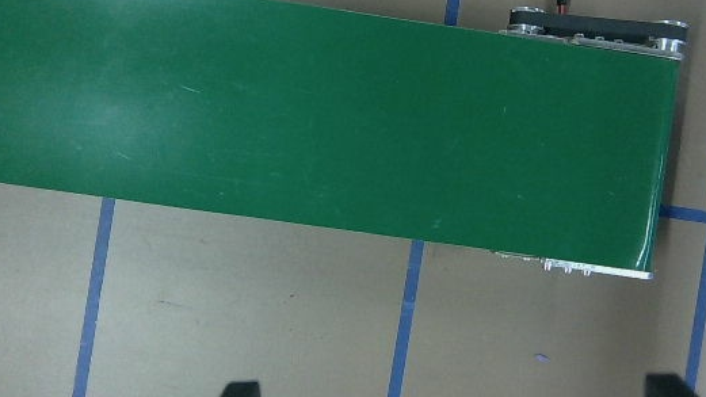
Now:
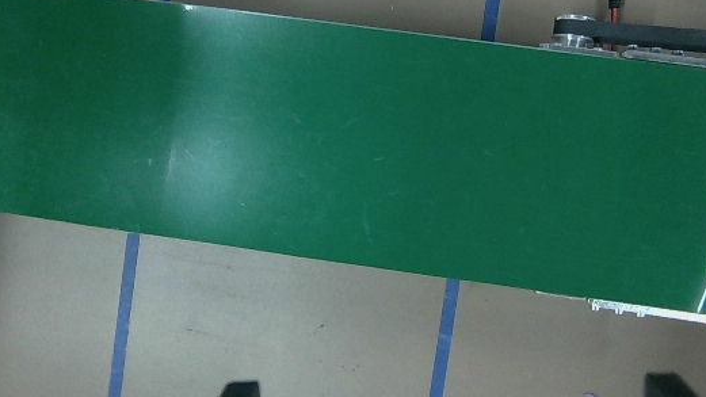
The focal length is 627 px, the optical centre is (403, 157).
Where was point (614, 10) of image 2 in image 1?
[561, 6]
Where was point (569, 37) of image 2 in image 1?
[524, 26]
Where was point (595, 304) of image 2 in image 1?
[547, 263]
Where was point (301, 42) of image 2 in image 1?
[282, 22]
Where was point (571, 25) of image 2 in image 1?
[525, 16]
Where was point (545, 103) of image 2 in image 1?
[503, 82]
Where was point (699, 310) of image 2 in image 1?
[637, 267]
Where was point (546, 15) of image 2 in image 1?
[502, 8]
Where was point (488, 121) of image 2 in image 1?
[453, 97]
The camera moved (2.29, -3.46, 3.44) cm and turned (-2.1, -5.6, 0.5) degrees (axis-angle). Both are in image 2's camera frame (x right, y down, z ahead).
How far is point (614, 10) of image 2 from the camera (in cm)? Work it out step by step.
In image 1: (561, 6)
Lens distortion: small
With the camera's turn undone = (561, 6) rotated by (2.1, 5.6, -0.5) degrees = (628, -25)
Disparity in y = -25 − 10 = -35 px
Pixels from centre = -25 − 157 = -182 px
Depth = (focal length × move down − pixels from centre × move ahead) / disparity = (627 × (-3.46) − (-182) × 3.44) / (-35) = (-2169.42 − (-626.08)) / (-35) = -1543.34 / (-35) = 44.1 cm
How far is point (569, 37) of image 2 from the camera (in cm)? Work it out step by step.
In image 1: (524, 26)
Lens distortion: small
With the camera's turn undone = (524, 26) rotated by (2.1, 5.6, -0.5) degrees = (589, -3)
Disparity in y = -3 − 37 = -40 px
Pixels from centre = -3 − 157 = -160 px
Depth = (focal length × move down − pixels from centre × move ahead) / disparity = (627 × (-3.46) − (-160) × 3.44) / (-40) = (-2169.42 − (-550.4)) / (-40) = -1619.02 / (-40) = 40.5 cm
